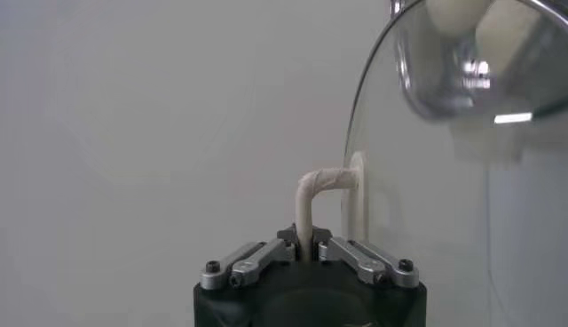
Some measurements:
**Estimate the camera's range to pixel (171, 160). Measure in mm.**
About 532 millimetres

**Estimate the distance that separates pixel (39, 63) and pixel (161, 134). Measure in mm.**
About 241 millimetres

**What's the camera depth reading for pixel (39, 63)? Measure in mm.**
About 508 millimetres

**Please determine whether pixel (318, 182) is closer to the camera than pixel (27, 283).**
Yes

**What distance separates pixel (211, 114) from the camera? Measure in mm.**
About 535 millimetres

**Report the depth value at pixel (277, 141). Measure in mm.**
About 540 millimetres

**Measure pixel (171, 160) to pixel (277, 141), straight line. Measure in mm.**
About 196 millimetres

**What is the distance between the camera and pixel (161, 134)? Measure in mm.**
About 528 millimetres

